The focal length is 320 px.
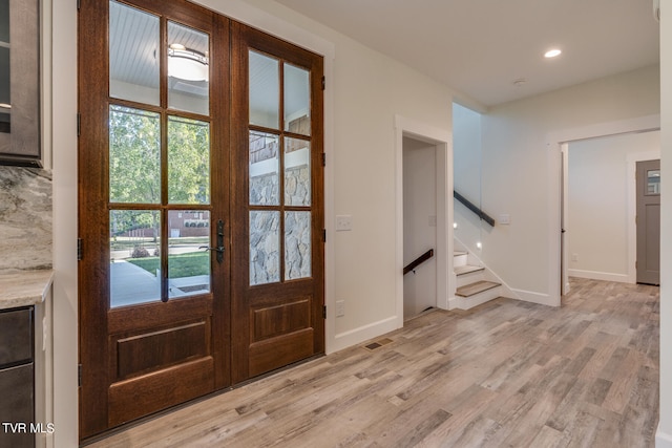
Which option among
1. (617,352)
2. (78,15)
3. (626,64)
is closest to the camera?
(78,15)

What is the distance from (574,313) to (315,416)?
139 inches

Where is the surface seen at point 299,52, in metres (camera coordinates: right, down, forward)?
(-0.28, -1.33, 2.45)

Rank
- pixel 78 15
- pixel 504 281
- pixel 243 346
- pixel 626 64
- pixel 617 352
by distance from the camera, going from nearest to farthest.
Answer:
1. pixel 78 15
2. pixel 243 346
3. pixel 617 352
4. pixel 626 64
5. pixel 504 281

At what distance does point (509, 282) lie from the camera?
4.48m

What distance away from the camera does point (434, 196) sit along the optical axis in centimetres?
397

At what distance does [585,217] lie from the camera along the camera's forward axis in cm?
558

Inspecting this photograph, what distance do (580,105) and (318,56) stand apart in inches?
133

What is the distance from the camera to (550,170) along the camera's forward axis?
13.3 feet

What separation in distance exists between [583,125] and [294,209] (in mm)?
3764

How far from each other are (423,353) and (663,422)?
4.72ft

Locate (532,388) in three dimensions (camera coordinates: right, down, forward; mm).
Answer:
(1326, 1110, 2123)

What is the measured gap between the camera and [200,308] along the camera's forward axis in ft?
6.50

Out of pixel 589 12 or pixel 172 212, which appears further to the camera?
pixel 589 12

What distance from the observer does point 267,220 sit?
2.30 metres

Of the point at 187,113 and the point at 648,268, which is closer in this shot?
the point at 187,113

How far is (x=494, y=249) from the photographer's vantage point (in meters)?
4.64

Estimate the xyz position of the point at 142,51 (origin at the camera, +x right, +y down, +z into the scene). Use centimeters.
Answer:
(-111, -99, 181)

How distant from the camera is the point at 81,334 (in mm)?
1614

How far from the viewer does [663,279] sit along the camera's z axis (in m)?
1.54

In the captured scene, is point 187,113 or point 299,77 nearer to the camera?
point 187,113

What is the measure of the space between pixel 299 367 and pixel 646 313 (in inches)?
161

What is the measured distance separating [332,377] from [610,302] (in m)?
4.09
